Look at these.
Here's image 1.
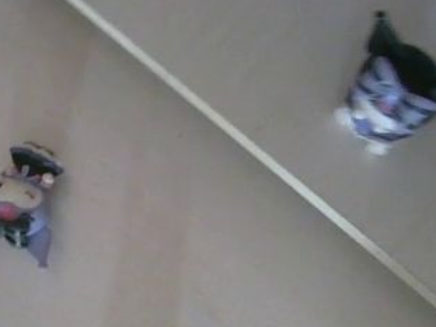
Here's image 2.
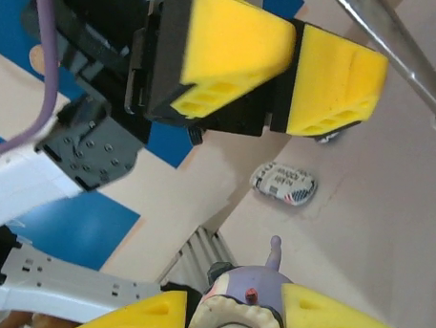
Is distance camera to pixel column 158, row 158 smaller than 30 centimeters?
No

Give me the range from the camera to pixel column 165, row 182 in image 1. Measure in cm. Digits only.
32.1

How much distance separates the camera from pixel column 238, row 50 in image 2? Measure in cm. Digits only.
13.0

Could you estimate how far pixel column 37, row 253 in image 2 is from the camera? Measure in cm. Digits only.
44.2

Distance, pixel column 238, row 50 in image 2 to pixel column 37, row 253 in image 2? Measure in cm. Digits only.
40.7

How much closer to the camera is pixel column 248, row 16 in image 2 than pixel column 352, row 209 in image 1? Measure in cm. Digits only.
12.9

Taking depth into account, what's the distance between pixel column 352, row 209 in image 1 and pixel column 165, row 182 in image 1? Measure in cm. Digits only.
11.2

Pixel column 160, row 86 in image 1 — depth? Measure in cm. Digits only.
33.5

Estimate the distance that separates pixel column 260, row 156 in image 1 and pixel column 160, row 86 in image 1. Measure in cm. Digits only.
9.6

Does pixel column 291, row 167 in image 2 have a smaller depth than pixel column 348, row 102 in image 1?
No

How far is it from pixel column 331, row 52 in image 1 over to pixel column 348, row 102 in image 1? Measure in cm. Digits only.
3.3

